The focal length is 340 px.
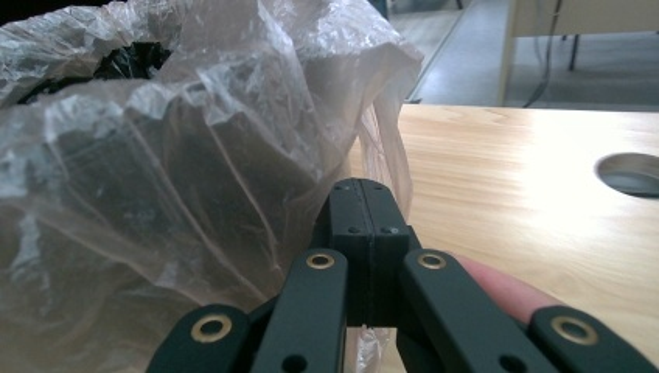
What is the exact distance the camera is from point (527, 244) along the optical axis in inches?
7.95

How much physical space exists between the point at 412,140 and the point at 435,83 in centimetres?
160.3

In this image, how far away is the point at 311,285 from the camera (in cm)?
6.3

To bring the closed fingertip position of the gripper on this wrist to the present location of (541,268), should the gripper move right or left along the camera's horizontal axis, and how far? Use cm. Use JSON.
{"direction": "right", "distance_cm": 11.1}

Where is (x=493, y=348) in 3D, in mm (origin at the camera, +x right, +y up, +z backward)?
(24, -23, -48)

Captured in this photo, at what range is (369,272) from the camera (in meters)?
0.079

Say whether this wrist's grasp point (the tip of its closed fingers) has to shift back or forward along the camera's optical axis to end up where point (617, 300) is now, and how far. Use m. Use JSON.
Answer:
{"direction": "forward", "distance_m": 0.055}

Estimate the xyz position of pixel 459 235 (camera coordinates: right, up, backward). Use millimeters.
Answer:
(84, -32, -218)

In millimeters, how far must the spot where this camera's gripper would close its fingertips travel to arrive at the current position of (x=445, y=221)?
137

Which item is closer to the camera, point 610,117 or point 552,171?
point 552,171

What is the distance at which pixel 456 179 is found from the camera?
258mm

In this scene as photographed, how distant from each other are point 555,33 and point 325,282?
141.0cm

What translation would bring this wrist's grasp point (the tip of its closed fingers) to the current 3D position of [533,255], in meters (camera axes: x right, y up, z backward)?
(0.110, -0.034, -0.083)

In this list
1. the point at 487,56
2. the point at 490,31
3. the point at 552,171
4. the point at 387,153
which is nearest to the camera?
the point at 387,153

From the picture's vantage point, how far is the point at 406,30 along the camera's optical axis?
2.504 m

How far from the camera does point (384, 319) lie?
0.080 metres

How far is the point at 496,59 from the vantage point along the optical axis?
5.969ft

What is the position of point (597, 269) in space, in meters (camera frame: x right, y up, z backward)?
(0.145, -0.045, -0.181)

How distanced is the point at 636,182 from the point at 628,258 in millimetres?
70

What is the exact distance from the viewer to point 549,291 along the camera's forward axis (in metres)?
0.178

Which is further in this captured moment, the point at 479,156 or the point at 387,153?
the point at 479,156

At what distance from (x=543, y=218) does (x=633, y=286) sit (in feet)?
0.184

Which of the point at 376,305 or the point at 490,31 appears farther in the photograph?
the point at 490,31

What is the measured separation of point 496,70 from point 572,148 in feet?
5.605

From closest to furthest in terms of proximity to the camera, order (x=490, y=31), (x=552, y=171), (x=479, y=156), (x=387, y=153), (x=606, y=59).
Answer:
1. (x=387, y=153)
2. (x=552, y=171)
3. (x=479, y=156)
4. (x=606, y=59)
5. (x=490, y=31)

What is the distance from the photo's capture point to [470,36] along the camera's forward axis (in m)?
2.155

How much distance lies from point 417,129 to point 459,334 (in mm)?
289
